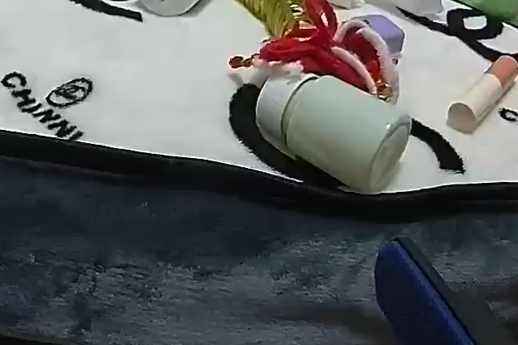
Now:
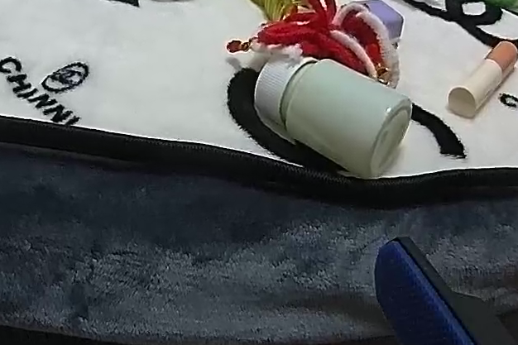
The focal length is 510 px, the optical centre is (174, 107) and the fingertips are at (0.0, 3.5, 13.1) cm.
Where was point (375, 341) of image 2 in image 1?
out of view
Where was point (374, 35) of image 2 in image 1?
[374, 52]
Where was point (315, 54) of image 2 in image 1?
[316, 70]
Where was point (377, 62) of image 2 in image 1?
[377, 78]
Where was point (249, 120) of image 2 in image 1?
[250, 136]
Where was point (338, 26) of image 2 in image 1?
[338, 43]
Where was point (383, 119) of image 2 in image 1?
[382, 135]
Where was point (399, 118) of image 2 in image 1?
[398, 134]
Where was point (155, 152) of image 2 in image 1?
[157, 167]
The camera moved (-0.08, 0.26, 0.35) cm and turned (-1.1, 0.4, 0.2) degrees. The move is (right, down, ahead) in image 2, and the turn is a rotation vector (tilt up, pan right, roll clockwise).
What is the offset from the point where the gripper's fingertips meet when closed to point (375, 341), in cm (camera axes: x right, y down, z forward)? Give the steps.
Match in image 1: out of view, so can't triangulate
Estimated depth ≈ 20.8 cm
Right of the camera ≈ 9.4 cm
Down from the camera ≈ 11.0 cm
Offset = (right, down, depth) - fingertips = (9.4, 11.0, 20.8) - (0.0, 3.5, 13.1) = (9.4, 7.5, 7.7) cm
Would closing now pinch that exact spot? no
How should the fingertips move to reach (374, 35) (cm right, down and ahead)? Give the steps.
Match in image 1: (374, 52)
Lens distortion: too large to triangulate
Estimated depth ≈ 23.4 cm
Right of the camera ≈ 9.8 cm
Down from the camera ≈ -3.5 cm
Offset = (right, down, depth) - fingertips = (9.8, -3.5, 23.4) - (0.0, 3.5, 13.1) = (9.8, -7.0, 10.3) cm
Would closing now pinch that exact spot? no
